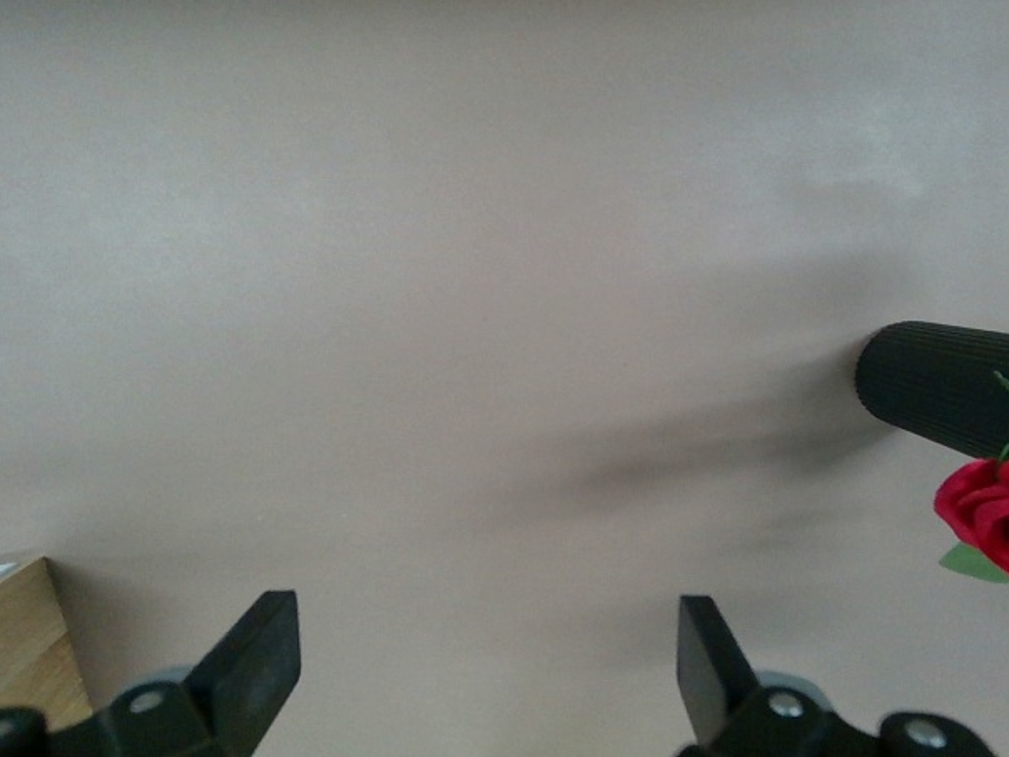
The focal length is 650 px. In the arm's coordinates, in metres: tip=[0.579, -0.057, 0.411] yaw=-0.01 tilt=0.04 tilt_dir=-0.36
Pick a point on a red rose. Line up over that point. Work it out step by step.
Red rose: at (1006, 508)
Spot straight below the gripper: (500, 380)
Gap right in the picture ≈ 0.198 m
Gap up in the picture ≈ -0.006 m
Picture right, in the arm's axes = (cos(yaw), sin(yaw)) = (cos(-0.01), sin(-0.01)) = (1.000, -0.010)
Picture up, in the arm's axes = (-sin(yaw), cos(yaw)) = (0.010, 1.000)
Move = gap right × picture right + gap up × picture up = 0.198 × (1.000, -0.010) + (-0.006) × (0.010, 1.000) = (0.198, -0.008) m
Target = tip + move = (0.579, -0.057) + (0.198, -0.008) = (0.777, -0.065) m
Length of the move = √(0.198² + (-0.008)²) = 0.198 m
Already lined up (within 0.02 m)? 0.198 ≥ 0.02, so no
